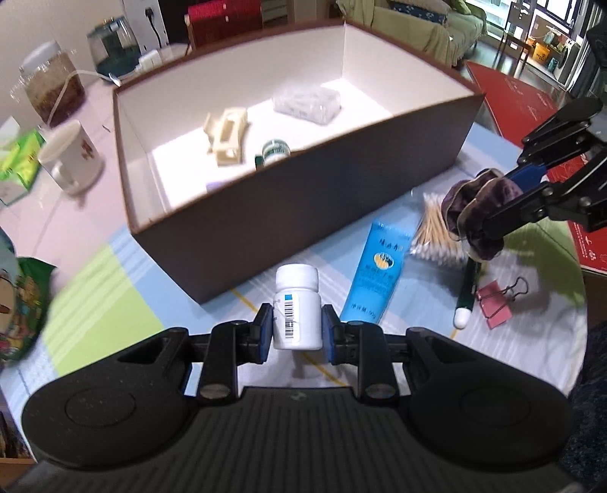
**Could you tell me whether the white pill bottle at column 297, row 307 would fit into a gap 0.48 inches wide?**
Nope.

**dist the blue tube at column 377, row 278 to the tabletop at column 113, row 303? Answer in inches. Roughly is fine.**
~10 inches

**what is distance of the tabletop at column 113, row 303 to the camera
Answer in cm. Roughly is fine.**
Estimated at 24 centimeters.

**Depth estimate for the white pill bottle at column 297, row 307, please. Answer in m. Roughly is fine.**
Maybe 0.14 meters.

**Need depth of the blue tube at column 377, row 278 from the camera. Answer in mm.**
Depth: 228 millimeters.

